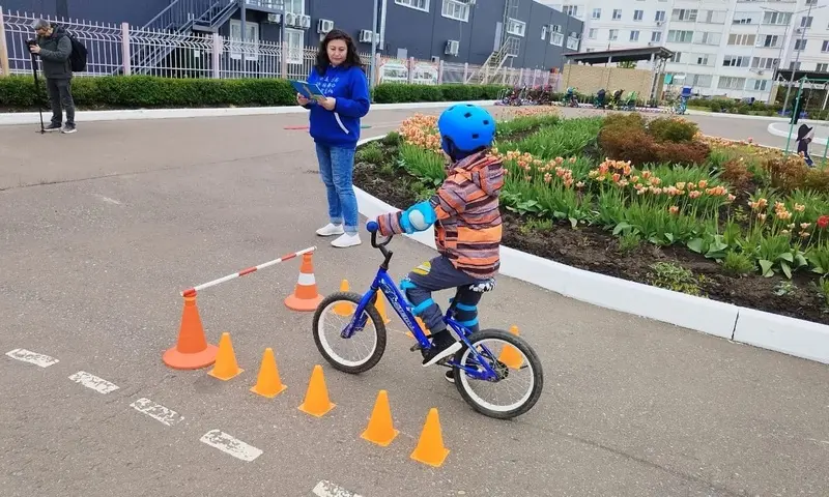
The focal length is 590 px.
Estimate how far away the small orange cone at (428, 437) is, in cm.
293.0
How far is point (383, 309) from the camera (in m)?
4.617
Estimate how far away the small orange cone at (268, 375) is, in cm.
340.9
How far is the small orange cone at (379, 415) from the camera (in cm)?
304.9
